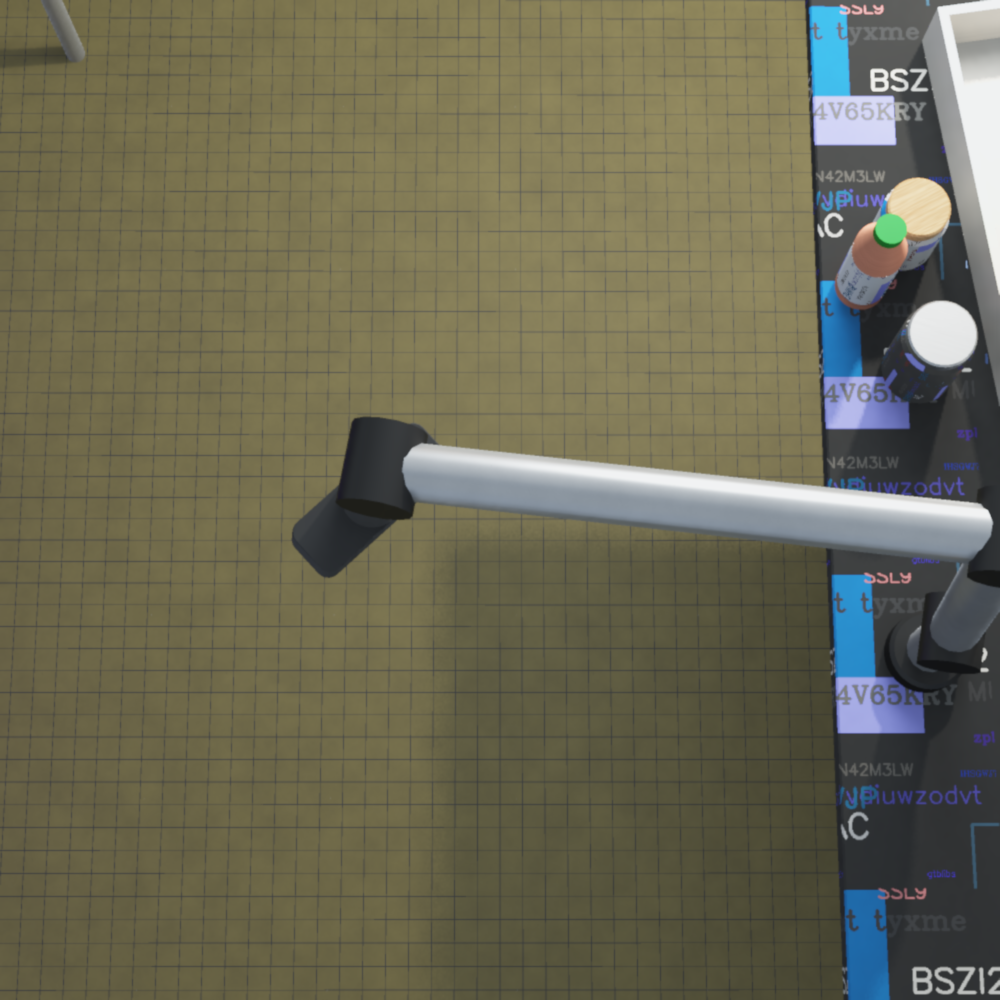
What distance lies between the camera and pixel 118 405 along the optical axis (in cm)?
288.5

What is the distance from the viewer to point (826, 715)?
2789mm

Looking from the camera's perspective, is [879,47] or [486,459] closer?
[486,459]

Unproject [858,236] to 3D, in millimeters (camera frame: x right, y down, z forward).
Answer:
(347, -255, 1907)

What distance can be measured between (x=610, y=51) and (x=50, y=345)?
37.64 inches

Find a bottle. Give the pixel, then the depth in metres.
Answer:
[872, 262], 1.896 metres

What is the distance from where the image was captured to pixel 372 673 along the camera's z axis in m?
2.80

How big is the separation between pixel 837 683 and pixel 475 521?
1.00m

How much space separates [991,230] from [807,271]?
3.238ft

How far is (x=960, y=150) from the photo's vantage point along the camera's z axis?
2.00 meters

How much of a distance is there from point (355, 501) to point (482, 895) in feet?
4.54

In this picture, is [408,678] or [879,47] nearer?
[879,47]

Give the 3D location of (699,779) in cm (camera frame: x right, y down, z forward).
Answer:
(28.0, 39.2, 276.7)

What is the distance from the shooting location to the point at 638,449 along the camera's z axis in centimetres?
287.5

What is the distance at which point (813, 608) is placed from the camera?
9.263 feet

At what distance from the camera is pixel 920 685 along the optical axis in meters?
1.89

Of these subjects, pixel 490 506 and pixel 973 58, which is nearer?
pixel 490 506

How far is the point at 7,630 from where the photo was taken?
281.0 centimetres
